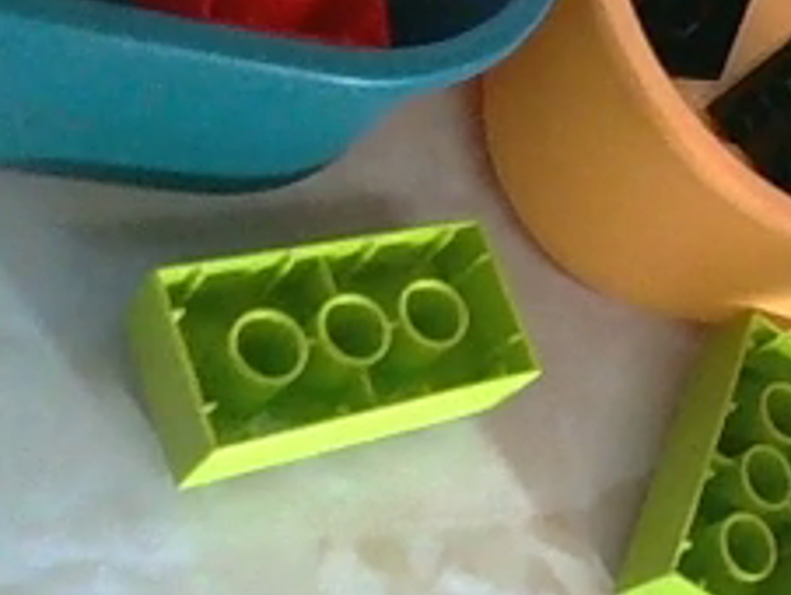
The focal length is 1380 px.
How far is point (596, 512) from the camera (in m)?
0.27
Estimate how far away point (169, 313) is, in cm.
21.4
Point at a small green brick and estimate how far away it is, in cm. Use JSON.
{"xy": [288, 355], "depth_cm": 22.9}
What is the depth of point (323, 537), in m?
0.24
